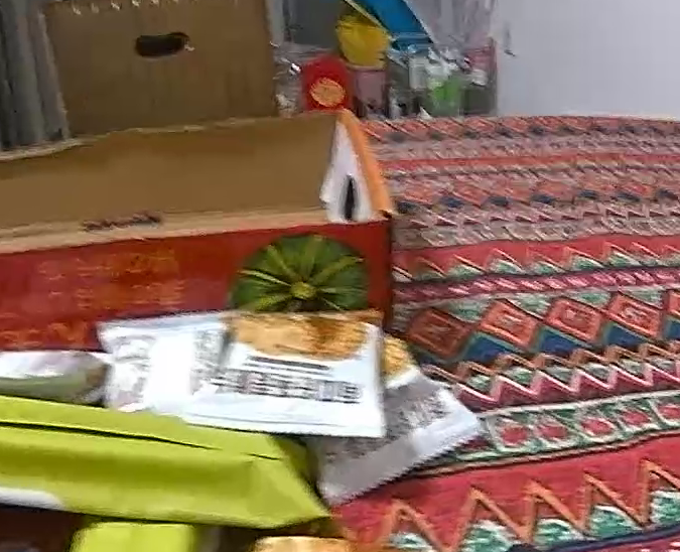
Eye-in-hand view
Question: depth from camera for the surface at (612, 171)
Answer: 608 mm.

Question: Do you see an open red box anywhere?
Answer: Yes.

